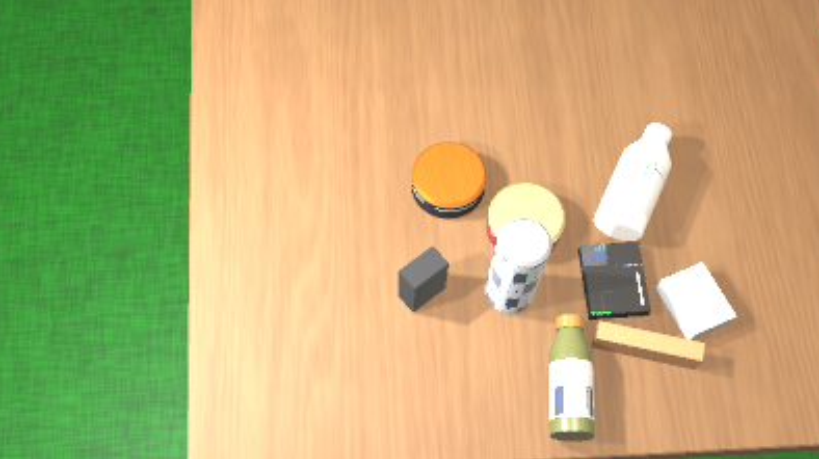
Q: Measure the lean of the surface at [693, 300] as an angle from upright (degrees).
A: ~90 deg
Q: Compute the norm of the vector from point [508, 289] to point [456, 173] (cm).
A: ~16.6 centimetres
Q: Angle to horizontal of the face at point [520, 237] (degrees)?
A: ~0 deg
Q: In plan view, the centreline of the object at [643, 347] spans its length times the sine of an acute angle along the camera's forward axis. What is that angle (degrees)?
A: ~13 deg
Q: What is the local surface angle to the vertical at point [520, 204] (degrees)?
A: ~90 deg
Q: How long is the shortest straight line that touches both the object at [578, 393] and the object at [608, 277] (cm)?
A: ~1.4 centimetres
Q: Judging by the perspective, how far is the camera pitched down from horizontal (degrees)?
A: ~64 deg
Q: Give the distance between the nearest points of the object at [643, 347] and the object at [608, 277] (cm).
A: ~1.2 centimetres
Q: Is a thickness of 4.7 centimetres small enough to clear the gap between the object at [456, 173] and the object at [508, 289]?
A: yes
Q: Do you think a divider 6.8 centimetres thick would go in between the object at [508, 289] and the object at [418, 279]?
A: no
